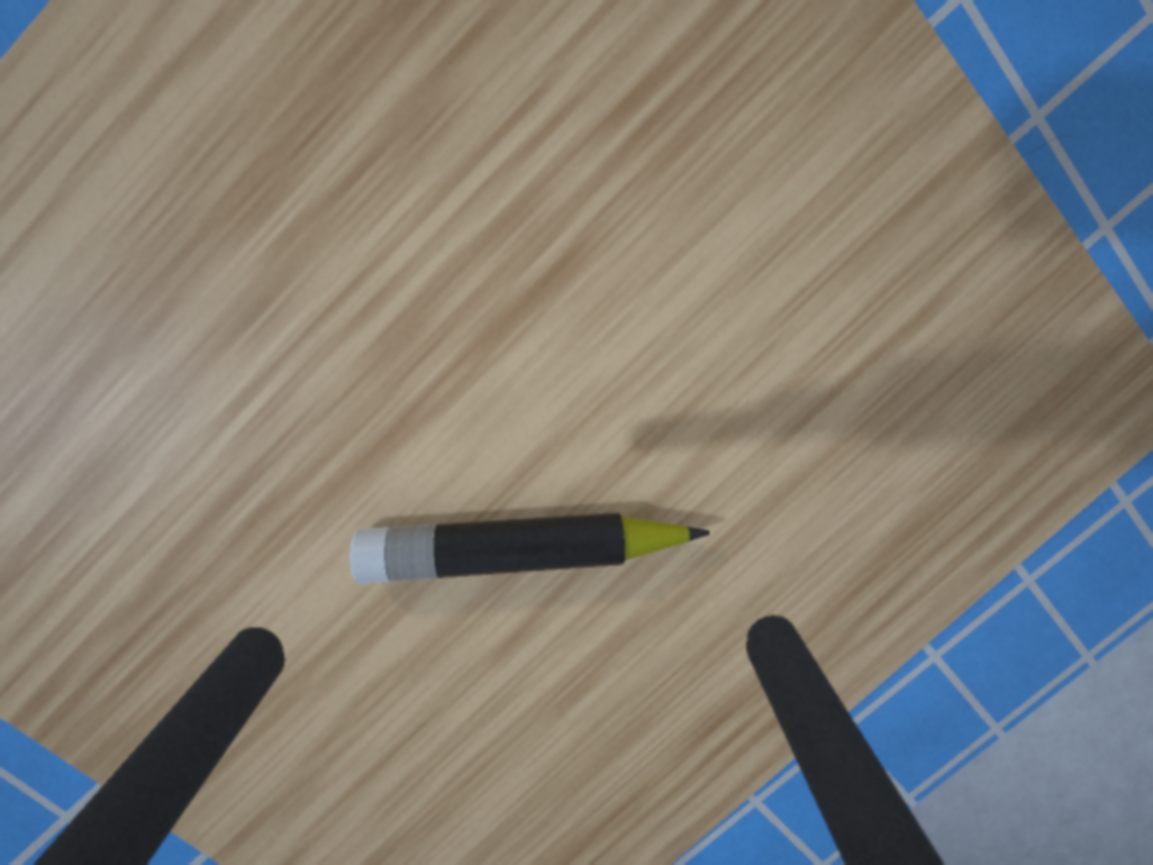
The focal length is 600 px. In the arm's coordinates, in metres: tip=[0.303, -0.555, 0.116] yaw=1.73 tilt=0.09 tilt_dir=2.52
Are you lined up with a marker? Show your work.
Marker: at (508, 546)
Going straight down, the gripper lands at: (521, 480)
Offset right in the image ~ -0.005 m
Offset up in the image ~ -0.017 m
Image right, in the arm's axes = (cos(yaw), sin(yaw)) = (cos(1.73), sin(1.73)) = (-0.159, 0.987)
Image up, in the arm's axes = (-sin(yaw), cos(yaw)) = (-0.987, -0.159)
Move = offset right * image right + offset up * image up = -0.005 * (-0.159, 0.987) + (-0.017) * (-0.987, -0.159) = (0.018, -0.002) m
Target = tip + move = (0.303, -0.555) + (0.018, -0.002) = (0.321, -0.557) m
Distance to move = sqrt(0.018**2 + (-0.002)**2) = 0.018 m
Lined up (within 0.02 m)? 0.018 < 0.02, so yes
